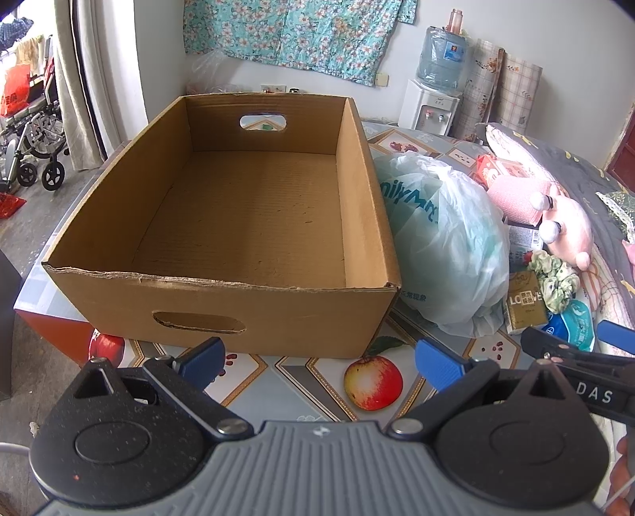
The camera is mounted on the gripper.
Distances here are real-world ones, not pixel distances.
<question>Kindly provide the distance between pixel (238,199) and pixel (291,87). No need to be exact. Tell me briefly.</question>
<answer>The straight-line distance between pixel (238,199) and pixel (291,87) is 1.67 m.</answer>
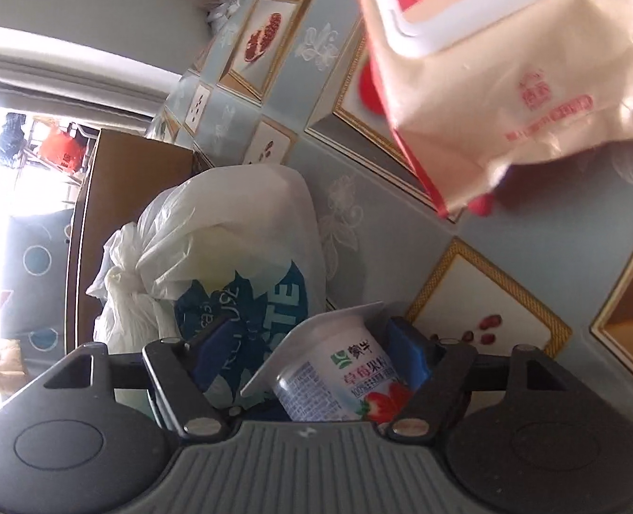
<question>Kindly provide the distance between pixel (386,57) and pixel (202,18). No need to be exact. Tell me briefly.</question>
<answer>The straight-line distance between pixel (386,57) and pixel (202,18) is 1.94 m.</answer>
